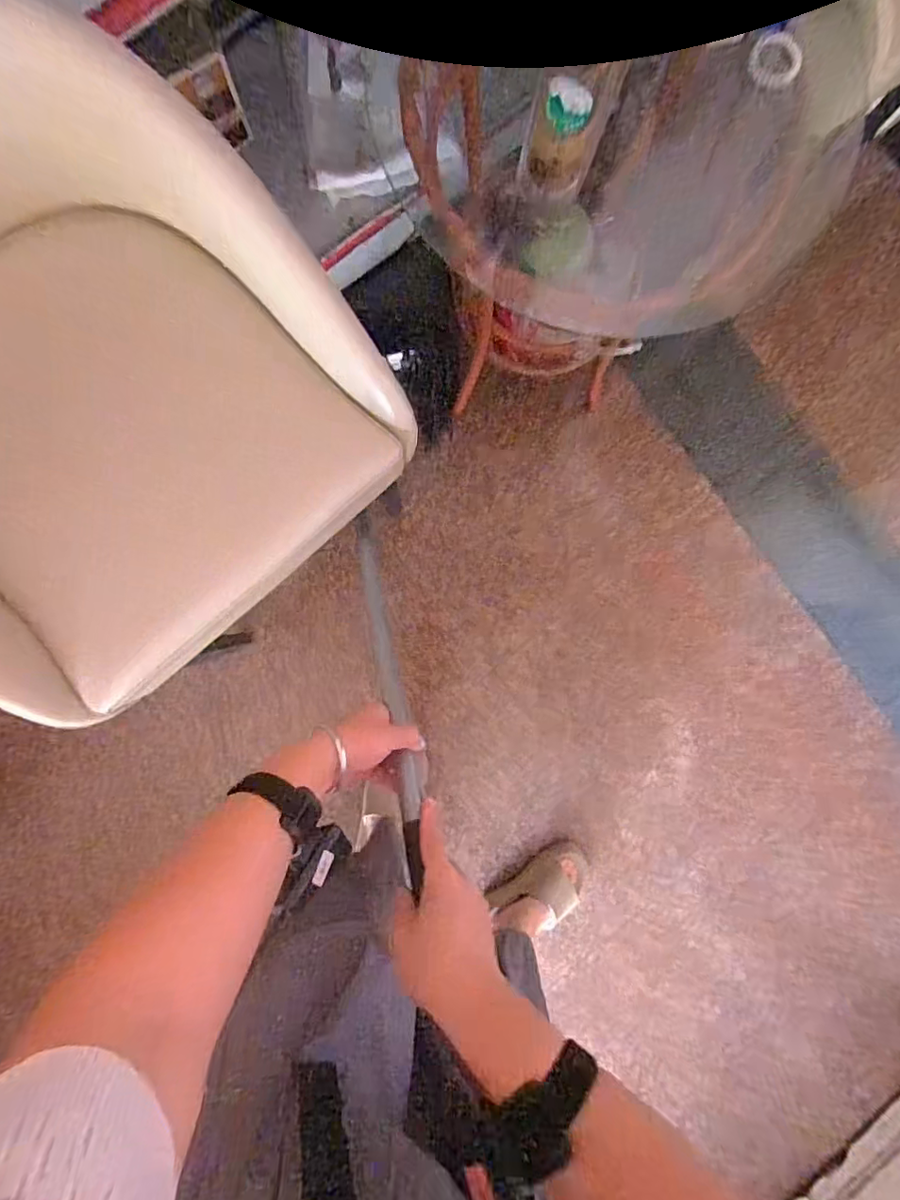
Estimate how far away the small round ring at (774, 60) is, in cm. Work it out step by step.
Opposite edges: (771, 29), (771, 92)
Actual span ≈ 6.6 cm
Span in the image = 92 - 29 = 63 px
Focal length ≈ 540 px
Depth = focal length * actual span / span in the image = 540 * 6.6 / 63 = 56.6 cm
